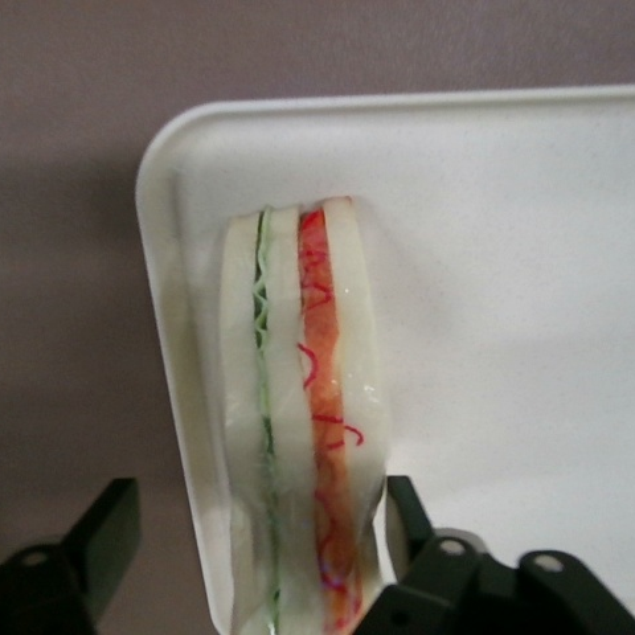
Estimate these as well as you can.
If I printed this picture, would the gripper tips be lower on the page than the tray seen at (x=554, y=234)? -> Yes
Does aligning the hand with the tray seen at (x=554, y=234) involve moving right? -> Yes
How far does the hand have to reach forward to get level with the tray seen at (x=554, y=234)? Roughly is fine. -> 0.05 meters
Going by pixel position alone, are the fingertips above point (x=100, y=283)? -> No
